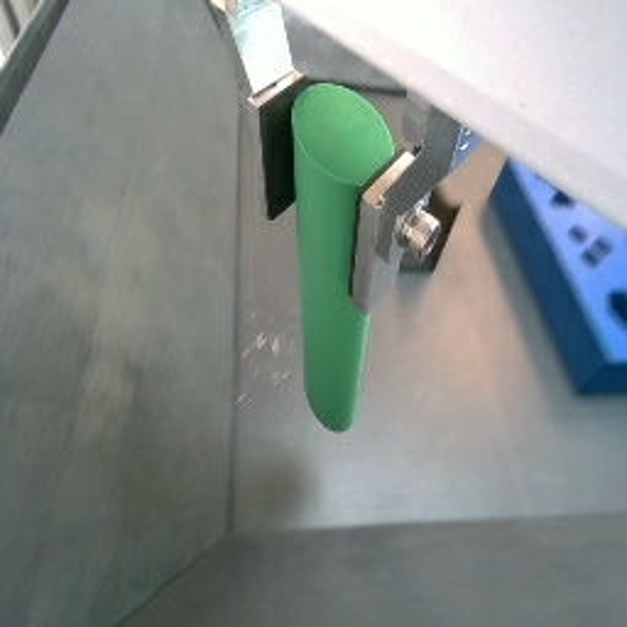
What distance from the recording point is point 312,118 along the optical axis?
130mm

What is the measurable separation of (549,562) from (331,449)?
16.6cm

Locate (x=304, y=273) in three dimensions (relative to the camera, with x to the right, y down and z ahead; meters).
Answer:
(-0.001, -0.012, 0.155)

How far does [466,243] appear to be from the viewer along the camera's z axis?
46.6 cm

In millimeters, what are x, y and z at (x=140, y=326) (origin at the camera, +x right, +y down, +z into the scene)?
(-121, 8, 278)

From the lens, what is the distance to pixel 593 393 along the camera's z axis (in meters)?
0.380

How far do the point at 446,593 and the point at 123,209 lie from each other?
12.11 inches

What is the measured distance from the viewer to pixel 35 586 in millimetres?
182

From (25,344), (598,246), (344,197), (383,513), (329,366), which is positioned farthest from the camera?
(598,246)

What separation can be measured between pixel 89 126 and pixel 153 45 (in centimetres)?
15.2

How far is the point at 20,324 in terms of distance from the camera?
0.215 metres

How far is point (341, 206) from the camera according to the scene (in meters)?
0.125

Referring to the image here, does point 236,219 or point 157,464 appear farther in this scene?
point 236,219

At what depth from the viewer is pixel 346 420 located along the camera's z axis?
232mm

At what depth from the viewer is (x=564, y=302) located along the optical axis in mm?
393

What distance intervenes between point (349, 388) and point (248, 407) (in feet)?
0.509

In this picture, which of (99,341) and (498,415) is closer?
(99,341)

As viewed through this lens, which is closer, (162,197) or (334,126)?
(334,126)

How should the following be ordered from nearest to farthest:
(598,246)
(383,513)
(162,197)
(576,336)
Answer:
(383,513) → (162,197) → (576,336) → (598,246)

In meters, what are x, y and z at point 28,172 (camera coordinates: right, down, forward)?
(-0.183, -0.069, 0.249)

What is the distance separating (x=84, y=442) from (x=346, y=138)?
0.650 feet

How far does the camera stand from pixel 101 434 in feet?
0.755

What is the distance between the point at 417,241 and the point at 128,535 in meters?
0.211
